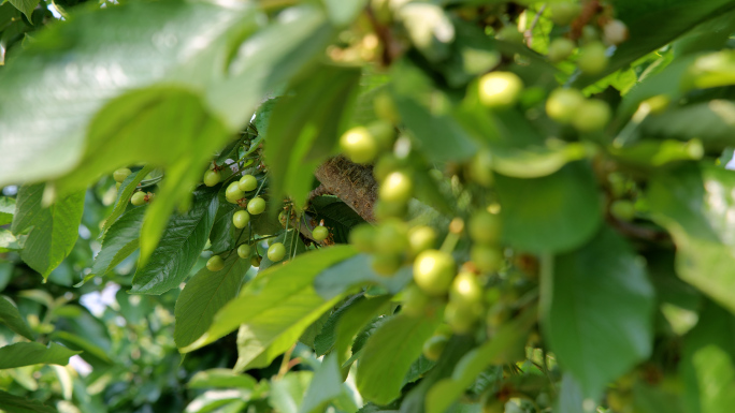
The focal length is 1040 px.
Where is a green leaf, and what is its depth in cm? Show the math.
Position in the image: (275, 307)
Opposite edges: (185, 352), (352, 249)
Size in the image = sqrt((352 - 185)**2 + (352 - 249)**2) = 196 px
Actual size ~ 7.4 cm
Distance = focal length * actual size / size in the image = 1040 * 7.4 / 196 = 39.3 cm
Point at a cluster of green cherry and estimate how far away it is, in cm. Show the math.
Position in the image: (245, 216)
Opposite edges: (213, 166), (279, 261)
Size in the image = sqrt((279 - 213)**2 + (261 - 166)**2) = 116 px
Actual size ~ 6.8 cm
Distance = focal length * actual size / size in the image = 1040 * 6.8 / 116 = 61.0 cm
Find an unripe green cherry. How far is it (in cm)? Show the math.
Position in the image: (434, 271)
Opposite edges: (433, 250), (434, 295)
Size in the image = sqrt((434 - 433)**2 + (295 - 250)**2) = 45 px
Actual size ~ 1.5 cm
Distance = focal length * actual size / size in the image = 1040 * 1.5 / 45 = 34.7 cm
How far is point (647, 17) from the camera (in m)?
0.40
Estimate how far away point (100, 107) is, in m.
0.32
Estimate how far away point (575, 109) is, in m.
0.34
